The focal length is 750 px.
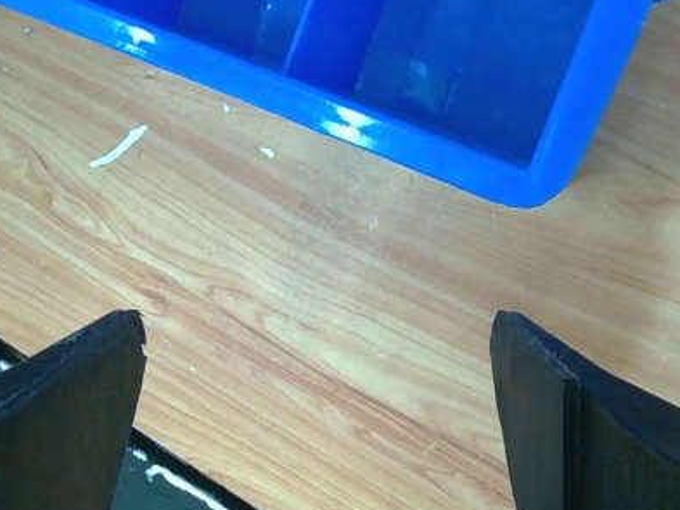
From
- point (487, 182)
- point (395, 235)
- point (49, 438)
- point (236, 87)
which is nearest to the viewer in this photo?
point (49, 438)

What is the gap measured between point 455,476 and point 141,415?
0.461 feet

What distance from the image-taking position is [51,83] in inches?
13.07

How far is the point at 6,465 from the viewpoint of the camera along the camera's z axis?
0.09 m

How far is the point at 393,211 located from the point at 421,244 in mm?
16

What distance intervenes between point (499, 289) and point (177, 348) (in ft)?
0.46

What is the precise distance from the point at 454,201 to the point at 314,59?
0.07m

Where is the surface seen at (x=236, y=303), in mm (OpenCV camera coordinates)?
(-43, 20, 309)

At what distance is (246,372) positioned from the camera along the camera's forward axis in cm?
31.0

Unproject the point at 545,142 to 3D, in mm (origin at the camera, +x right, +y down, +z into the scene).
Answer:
(49, -27, 177)

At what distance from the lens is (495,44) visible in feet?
0.85

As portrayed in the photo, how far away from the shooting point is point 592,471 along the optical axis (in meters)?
0.09

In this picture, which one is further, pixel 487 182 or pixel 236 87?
pixel 236 87

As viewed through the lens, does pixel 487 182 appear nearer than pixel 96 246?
Yes

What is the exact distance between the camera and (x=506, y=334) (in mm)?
139

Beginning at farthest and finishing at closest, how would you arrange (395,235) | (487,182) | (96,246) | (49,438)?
1. (96,246)
2. (395,235)
3. (487,182)
4. (49,438)

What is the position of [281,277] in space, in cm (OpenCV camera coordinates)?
(-2.3, 0.9, 30.0)

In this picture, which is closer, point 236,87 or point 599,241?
point 236,87

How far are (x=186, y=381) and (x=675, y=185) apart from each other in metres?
0.21

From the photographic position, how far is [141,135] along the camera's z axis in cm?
31.8

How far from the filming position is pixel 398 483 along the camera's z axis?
0.953 ft

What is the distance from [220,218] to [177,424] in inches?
3.63

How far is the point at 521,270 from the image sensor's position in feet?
0.87
